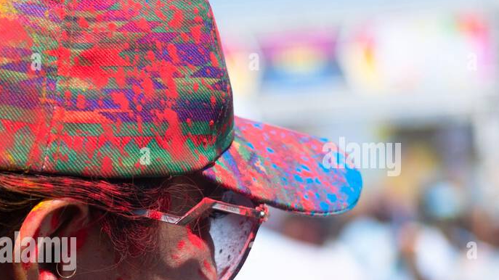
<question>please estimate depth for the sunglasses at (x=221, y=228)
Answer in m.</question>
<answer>Around 0.738 m.</answer>
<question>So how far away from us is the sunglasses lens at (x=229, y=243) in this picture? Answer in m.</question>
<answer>Around 0.746 m.</answer>
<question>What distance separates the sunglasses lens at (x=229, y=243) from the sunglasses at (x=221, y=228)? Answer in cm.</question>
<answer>Around 1.3 cm.</answer>
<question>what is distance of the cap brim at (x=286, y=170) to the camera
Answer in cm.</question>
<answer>Around 76.6 cm.</answer>
